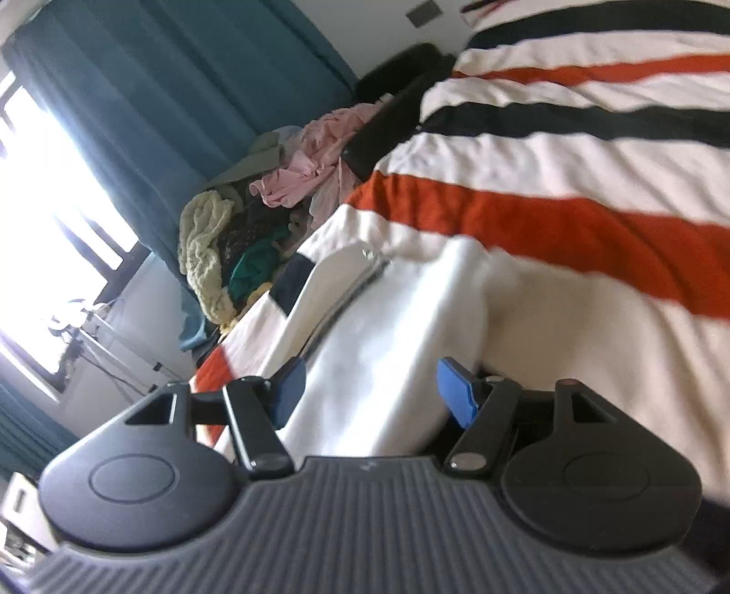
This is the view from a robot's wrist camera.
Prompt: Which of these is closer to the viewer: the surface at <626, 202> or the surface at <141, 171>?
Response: The surface at <626, 202>

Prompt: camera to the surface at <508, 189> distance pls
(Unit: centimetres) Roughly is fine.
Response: Roughly 37 cm

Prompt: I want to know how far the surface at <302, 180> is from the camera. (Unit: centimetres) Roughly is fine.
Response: Roughly 117 cm

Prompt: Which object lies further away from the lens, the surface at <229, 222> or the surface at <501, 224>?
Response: The surface at <229, 222>

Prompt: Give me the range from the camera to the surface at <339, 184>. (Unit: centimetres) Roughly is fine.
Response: Roughly 113 cm

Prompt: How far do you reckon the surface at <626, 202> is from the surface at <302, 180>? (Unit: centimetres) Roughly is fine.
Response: Roughly 109 cm

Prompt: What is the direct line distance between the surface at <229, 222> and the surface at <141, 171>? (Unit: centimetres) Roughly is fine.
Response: Roughly 57 cm

